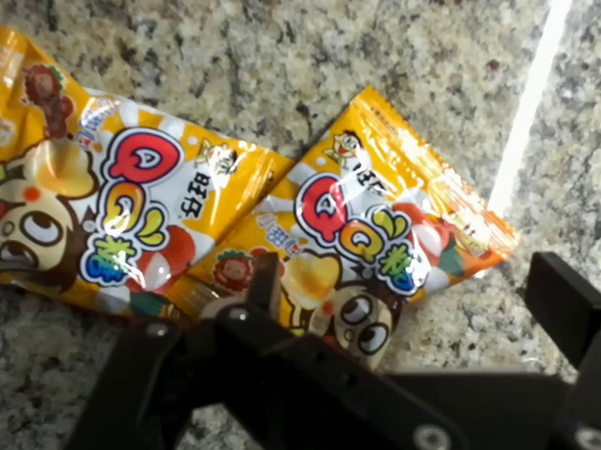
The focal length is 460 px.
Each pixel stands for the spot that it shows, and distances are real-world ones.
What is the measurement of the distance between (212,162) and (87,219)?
4.8 cm

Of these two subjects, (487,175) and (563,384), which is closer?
(563,384)

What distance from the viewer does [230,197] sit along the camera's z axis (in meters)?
0.18

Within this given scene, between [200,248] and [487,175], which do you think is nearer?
[200,248]

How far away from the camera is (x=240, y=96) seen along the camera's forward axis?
0.19m

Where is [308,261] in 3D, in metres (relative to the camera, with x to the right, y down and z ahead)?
(0.003, 0.014, 0.171)

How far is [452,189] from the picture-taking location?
17.6cm

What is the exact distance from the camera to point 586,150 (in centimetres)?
19.9

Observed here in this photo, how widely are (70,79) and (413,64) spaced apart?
13.2 cm

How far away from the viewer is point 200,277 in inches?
6.90

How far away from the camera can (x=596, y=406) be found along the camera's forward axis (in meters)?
0.07

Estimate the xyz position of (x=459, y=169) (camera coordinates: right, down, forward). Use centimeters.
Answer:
(6.8, -2.4, 19.5)

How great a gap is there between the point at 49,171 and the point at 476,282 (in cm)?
17.4

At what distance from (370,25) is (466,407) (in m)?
0.16

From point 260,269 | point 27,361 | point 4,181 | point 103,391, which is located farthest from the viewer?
point 27,361

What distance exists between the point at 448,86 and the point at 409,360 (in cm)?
11.9

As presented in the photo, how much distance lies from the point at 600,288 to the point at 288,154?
153 millimetres

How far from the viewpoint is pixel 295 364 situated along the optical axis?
0.09 metres

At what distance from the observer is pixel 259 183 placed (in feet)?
0.60

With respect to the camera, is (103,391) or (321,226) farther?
(321,226)

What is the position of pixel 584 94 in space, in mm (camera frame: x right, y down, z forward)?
(125, -58, 197)

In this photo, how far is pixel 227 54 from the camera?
0.608 feet

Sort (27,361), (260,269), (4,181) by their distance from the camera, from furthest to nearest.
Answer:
(27,361), (4,181), (260,269)
